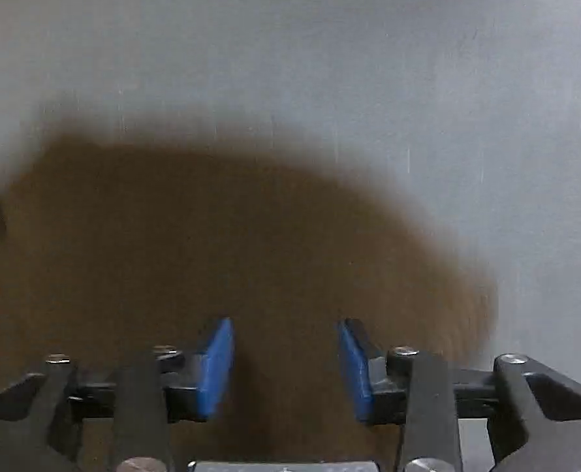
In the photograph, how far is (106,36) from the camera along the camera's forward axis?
54.0 centimetres

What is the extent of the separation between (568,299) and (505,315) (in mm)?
38

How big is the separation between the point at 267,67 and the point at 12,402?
1.279ft

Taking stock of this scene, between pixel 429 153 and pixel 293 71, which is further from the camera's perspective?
pixel 293 71

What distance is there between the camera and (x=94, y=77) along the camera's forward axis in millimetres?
479

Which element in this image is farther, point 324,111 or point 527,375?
point 324,111

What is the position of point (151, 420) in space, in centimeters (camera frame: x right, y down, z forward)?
(-2.2, 2.9, 7.0)

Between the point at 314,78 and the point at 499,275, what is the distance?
231mm

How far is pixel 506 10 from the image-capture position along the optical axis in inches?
16.59

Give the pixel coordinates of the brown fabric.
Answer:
(194,247)

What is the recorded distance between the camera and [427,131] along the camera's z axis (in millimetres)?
331

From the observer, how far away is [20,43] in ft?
1.99

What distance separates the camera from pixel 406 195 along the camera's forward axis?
0.30 metres

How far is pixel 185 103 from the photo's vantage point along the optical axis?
409 mm

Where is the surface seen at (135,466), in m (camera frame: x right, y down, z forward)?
(-0.021, 0.031, 0.059)

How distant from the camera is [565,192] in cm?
27.6

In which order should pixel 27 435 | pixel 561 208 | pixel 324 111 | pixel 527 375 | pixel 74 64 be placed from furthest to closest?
pixel 74 64 > pixel 324 111 > pixel 561 208 > pixel 527 375 > pixel 27 435

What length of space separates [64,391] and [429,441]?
62 mm
